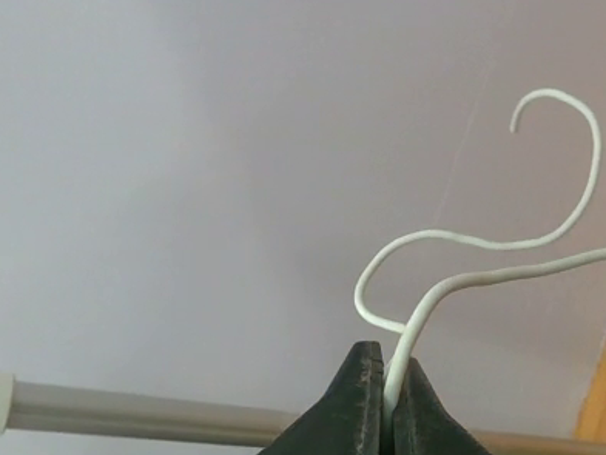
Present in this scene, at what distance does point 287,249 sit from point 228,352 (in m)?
0.09

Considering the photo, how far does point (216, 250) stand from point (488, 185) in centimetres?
23.8

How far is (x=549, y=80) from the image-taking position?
0.57 m

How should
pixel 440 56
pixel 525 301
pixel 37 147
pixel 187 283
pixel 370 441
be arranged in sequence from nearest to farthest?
pixel 370 441 < pixel 37 147 < pixel 187 283 < pixel 440 56 < pixel 525 301

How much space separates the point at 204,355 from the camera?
510 millimetres

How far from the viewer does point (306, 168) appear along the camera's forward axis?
0.52 metres

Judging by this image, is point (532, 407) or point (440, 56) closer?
point (440, 56)

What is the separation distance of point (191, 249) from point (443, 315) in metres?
0.22

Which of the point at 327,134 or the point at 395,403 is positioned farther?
the point at 327,134

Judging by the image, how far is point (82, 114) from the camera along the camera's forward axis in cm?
47.0

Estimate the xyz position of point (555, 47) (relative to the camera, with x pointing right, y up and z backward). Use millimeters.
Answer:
(222, 159, -573)

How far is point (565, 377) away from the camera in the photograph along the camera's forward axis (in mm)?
622

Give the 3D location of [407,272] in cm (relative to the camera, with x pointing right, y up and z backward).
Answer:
(8.9, -3.8, -55.4)

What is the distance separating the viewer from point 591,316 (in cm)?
62.3

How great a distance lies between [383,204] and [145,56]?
20.5 cm

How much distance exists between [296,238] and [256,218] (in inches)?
1.38

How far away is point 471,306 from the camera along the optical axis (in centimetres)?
57.7

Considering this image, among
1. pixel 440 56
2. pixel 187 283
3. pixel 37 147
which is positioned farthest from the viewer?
pixel 440 56

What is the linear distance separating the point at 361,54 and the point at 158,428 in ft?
1.07

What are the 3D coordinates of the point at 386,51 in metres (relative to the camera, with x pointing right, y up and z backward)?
(0.066, 0.136, -0.526)

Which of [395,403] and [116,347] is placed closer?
[395,403]

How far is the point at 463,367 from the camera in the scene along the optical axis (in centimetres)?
58.3

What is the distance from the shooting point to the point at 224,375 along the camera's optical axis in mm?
516
